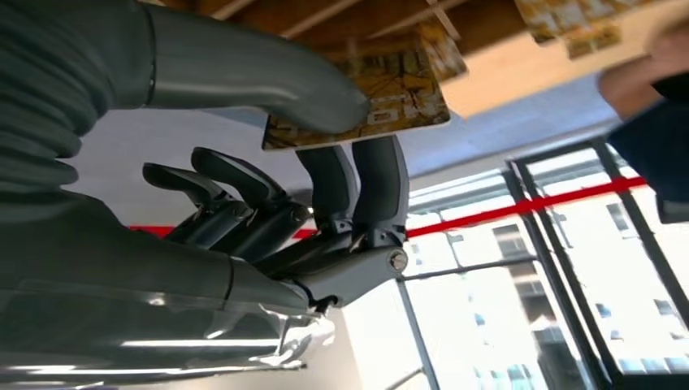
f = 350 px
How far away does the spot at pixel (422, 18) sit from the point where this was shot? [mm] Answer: around 168 millimetres
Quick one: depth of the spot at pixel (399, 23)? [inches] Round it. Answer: around 6 inches
